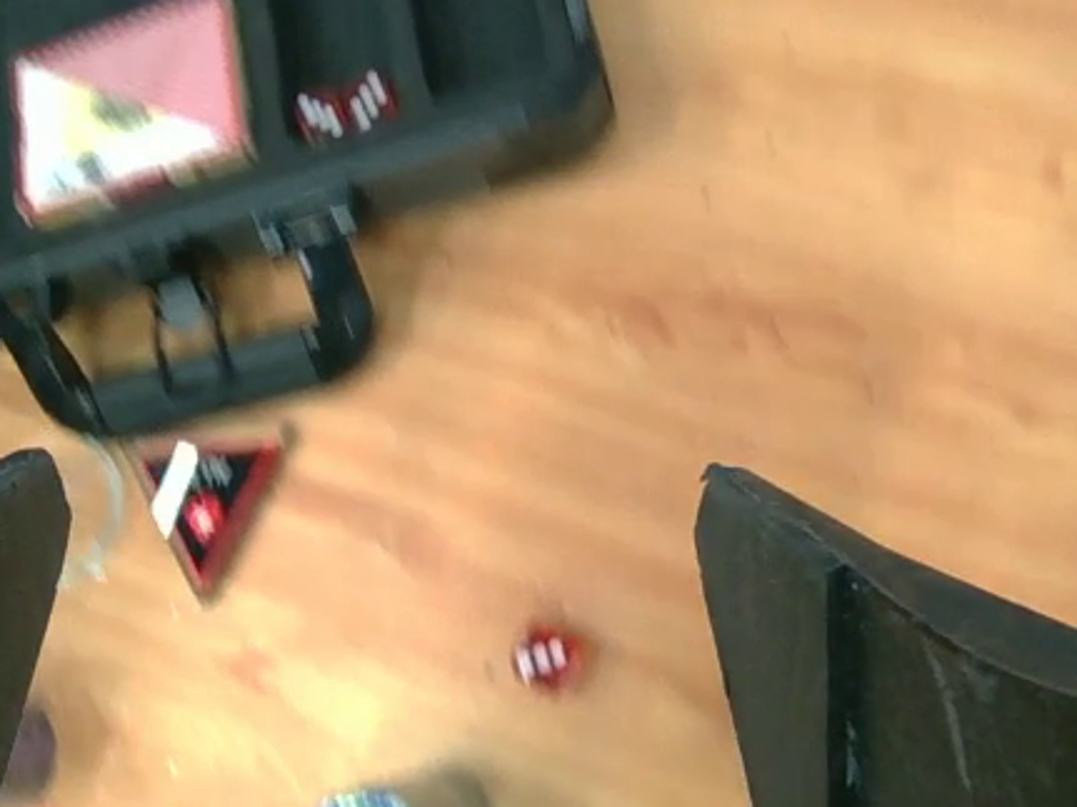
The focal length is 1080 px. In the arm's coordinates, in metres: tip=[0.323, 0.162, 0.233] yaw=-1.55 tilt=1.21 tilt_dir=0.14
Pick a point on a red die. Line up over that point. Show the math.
Red die: pixel (550, 653)
Spot straight below the gripper: (612, 602)
Gap right in the picture ≈ -0.018 m
Gap up in the picture ≈ -0.017 m
Picture right, in the arm's axes = (cos(yaw), sin(yaw)) = (cos(-1.55), sin(-1.55)) = (0.021, -1.000)
Picture up, in the arm's axes = (-sin(yaw), cos(yaw)) = (1.000, 0.021)
Move = gap right × picture right + gap up × picture up = -0.018 × (0.021, -1.000) + (-0.017) × (1.000, 0.021) = (-0.017, 0.018) m
Goal = tip + move = (0.323, 0.162) + (-0.017, 0.018) = (0.306, 0.180) m
Length of the move = √((-0.017)² + 0.018²) = 0.025 m
Lined up before moving (within 0.02 m)? 0.025 ≥ 0.02, so no
